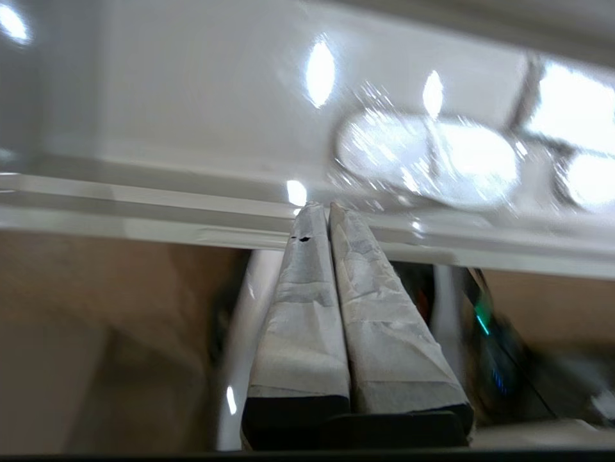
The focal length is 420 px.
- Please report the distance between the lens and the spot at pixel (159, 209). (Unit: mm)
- 385 mm
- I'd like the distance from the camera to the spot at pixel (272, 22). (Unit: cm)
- 53.4 cm
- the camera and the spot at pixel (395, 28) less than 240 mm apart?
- No
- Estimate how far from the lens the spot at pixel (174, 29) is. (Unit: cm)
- 50.6 cm
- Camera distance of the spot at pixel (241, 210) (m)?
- 0.423 m
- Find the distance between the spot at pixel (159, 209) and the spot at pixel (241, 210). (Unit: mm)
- 80 mm
